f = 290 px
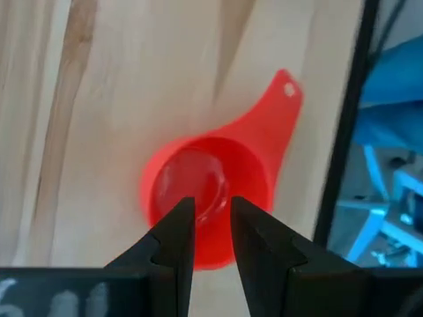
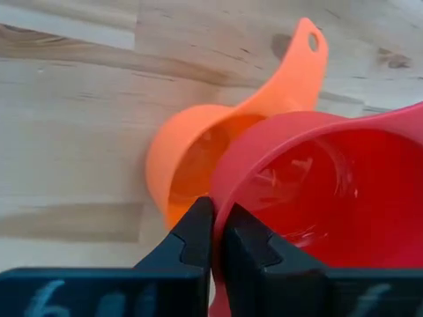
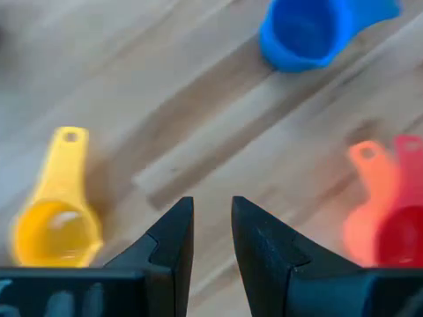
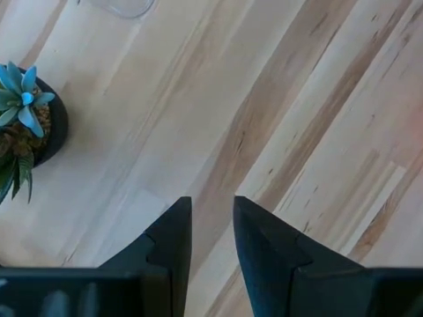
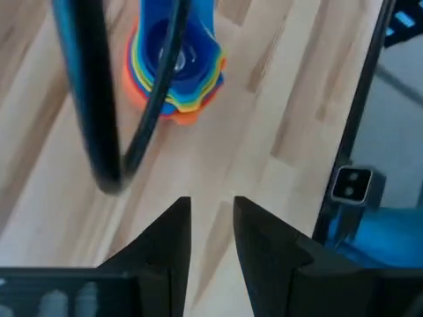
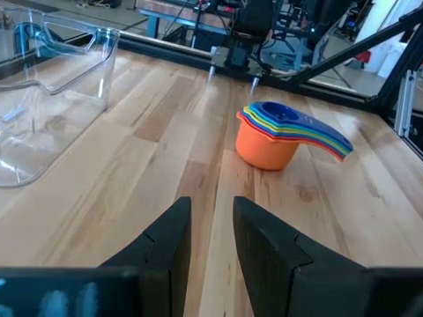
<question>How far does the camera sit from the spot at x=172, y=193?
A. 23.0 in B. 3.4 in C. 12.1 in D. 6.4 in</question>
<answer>C</answer>
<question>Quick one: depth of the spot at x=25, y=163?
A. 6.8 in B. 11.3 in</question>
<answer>B</answer>
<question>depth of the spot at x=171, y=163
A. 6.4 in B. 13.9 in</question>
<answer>B</answer>
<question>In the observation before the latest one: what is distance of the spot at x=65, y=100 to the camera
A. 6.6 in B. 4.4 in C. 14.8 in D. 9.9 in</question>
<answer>D</answer>
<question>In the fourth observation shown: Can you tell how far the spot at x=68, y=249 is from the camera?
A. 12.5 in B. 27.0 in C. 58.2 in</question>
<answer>A</answer>
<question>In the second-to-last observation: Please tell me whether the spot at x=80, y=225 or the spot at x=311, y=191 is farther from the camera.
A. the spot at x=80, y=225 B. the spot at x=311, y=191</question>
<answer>B</answer>
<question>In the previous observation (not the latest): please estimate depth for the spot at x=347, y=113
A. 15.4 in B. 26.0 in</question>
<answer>A</answer>
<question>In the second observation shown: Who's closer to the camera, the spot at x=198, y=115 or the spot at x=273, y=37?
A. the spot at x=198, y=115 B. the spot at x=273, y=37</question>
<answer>A</answer>
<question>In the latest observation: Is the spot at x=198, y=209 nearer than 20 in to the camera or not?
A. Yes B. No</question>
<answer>A</answer>
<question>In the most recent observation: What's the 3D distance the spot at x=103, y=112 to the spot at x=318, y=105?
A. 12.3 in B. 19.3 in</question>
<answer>B</answer>
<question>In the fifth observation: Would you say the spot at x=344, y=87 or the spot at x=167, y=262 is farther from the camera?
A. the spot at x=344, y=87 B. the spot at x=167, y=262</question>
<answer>A</answer>
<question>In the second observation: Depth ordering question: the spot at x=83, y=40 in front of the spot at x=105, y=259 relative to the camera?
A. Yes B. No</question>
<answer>A</answer>
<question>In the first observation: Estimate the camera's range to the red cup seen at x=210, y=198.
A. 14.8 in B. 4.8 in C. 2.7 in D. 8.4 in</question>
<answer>D</answer>
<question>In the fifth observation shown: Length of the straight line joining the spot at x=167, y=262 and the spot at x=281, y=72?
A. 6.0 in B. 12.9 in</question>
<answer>B</answer>
